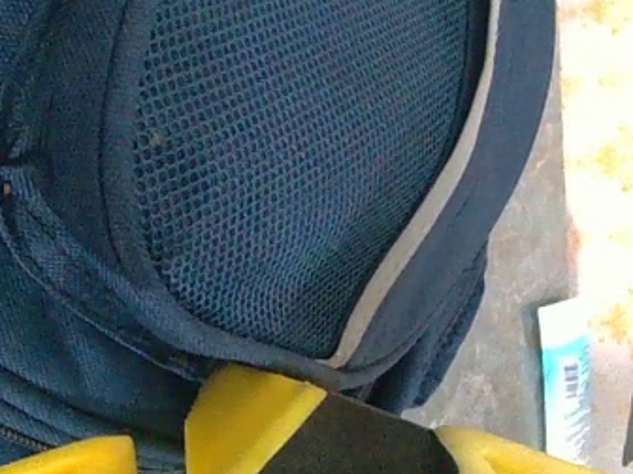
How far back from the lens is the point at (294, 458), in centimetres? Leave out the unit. 13.8
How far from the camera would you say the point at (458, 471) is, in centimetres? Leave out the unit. 8.0
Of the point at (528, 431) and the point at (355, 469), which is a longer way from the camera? point at (528, 431)
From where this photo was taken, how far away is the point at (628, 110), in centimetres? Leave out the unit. 65.8
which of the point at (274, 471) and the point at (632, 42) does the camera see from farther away point at (632, 42)
